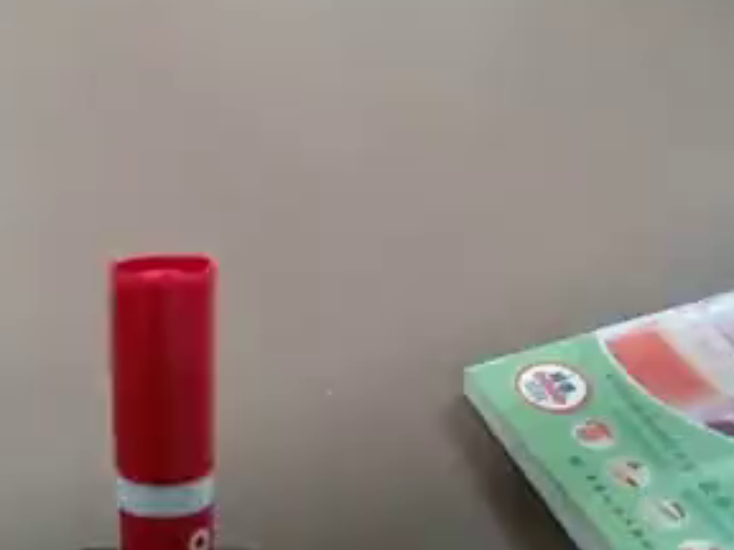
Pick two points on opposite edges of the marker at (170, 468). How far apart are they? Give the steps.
True span ~ 1.3 cm
Edges: (118, 468), (210, 468)
Apparent span = 210 - 118 = 92 px
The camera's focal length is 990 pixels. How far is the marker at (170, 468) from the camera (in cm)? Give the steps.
Distance from the camera = focal length * true span / apparent span = 990 * 1.3 / 92 = 14.0 cm
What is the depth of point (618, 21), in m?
0.678
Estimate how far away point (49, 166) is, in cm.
60.2
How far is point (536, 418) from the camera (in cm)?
38.5
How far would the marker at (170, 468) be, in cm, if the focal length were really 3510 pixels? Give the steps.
Distance from the camera = focal length * true span / apparent span = 3510 * 1.3 / 92 = 49.6 cm
